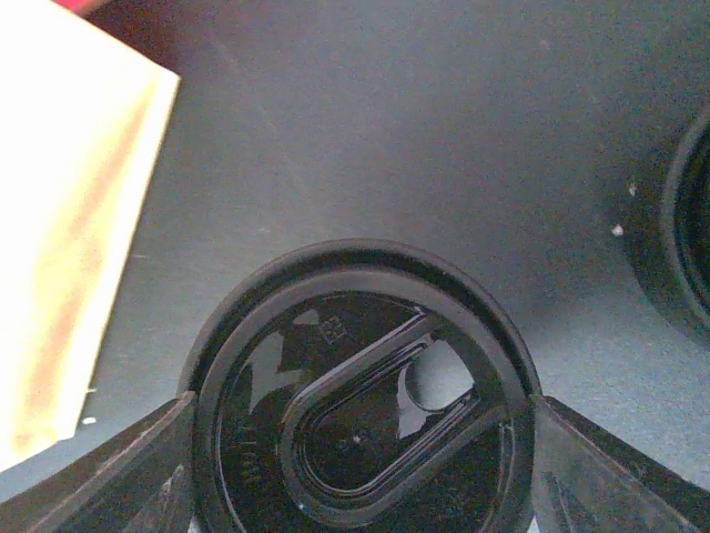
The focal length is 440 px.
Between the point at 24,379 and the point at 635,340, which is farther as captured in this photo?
the point at 24,379

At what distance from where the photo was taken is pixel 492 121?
0.161 meters

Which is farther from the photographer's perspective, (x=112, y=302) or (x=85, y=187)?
(x=112, y=302)

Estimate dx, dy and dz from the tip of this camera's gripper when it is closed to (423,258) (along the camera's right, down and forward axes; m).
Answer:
(0.015, -0.036, 0.008)

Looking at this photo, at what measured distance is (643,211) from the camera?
13.7 cm

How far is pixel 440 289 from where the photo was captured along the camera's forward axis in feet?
0.307

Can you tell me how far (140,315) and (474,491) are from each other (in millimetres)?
198

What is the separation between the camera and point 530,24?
0.155 m

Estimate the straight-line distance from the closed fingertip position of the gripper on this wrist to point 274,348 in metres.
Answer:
0.025

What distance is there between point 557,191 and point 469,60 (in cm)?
5.9

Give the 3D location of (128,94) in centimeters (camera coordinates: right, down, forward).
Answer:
(-10.0, -7.8, 19.3)

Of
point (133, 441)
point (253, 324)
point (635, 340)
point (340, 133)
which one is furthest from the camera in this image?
point (340, 133)

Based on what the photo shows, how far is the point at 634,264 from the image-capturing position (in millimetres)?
145

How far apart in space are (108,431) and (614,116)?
284 millimetres

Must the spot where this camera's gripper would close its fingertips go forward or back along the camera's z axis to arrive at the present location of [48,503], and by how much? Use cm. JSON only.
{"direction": "back", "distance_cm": 4.2}

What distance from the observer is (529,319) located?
0.157m

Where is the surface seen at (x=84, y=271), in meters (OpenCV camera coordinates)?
(-0.129, 0.002, 0.208)

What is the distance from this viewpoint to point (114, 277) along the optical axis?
0.757 ft

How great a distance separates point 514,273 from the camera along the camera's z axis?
6.27 inches

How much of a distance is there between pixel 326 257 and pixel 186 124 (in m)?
0.156

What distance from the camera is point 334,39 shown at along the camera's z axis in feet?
0.603

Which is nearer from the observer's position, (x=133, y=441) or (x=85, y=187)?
(x=133, y=441)

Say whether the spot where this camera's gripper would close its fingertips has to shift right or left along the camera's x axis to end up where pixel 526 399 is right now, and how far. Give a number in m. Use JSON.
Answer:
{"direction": "right", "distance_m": 0.034}

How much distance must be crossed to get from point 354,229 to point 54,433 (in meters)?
0.201

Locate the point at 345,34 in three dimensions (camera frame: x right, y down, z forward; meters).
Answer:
(-0.002, -0.098, 0.182)

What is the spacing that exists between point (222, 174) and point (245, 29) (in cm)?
6.8

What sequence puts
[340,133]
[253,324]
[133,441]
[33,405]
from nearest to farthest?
[133,441]
[253,324]
[340,133]
[33,405]
